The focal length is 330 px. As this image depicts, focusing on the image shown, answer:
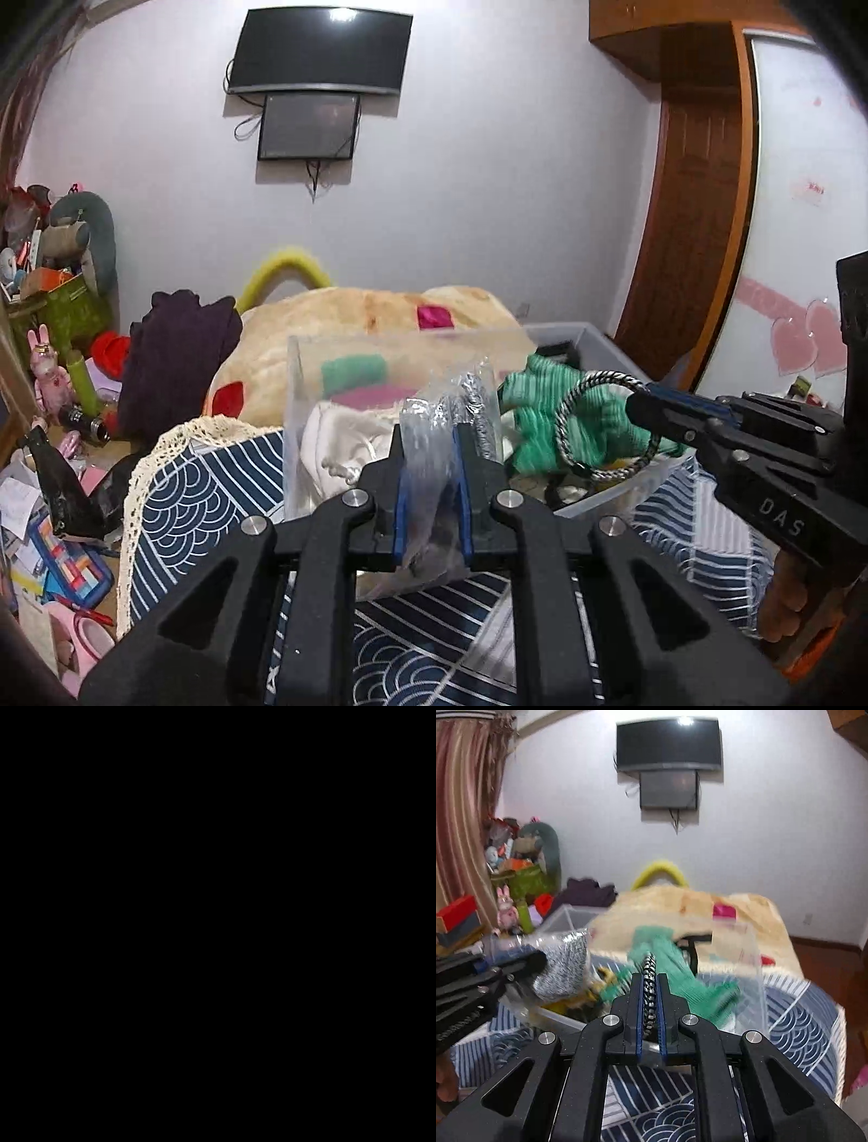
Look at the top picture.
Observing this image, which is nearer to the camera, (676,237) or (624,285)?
(676,237)

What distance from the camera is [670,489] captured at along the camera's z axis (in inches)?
8.44

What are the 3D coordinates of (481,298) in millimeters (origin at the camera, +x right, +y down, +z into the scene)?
(124, -144, 883)

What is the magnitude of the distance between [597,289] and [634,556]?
234.0 centimetres

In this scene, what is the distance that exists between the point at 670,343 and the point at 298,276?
7.169 ft

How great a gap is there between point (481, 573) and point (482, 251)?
163.3cm

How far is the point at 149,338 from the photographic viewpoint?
48.2cm

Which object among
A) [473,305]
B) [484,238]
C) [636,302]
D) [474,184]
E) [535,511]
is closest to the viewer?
[535,511]

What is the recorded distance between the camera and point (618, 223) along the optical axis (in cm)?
186.6

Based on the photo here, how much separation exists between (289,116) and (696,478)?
1.52 meters

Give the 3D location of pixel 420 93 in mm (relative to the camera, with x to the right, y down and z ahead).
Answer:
(-61, -1136, 1152)

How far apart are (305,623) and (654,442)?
0.568ft

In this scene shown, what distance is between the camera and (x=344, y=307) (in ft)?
2.26

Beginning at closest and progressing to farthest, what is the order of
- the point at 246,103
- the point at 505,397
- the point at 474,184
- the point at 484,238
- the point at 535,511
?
the point at 535,511 < the point at 505,397 < the point at 246,103 < the point at 474,184 < the point at 484,238

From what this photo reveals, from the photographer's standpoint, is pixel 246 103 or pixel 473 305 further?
pixel 246 103

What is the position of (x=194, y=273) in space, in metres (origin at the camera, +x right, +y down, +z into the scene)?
(-1.078, -0.348, 1.182)

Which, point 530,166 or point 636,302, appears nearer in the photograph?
point 530,166

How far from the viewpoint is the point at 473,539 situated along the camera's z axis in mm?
69

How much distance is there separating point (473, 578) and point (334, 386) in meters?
0.16

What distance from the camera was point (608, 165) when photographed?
162.6 cm

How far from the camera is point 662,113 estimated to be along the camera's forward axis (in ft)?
4.73

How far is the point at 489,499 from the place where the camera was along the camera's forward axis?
80mm

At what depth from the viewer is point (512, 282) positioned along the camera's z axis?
1.81m
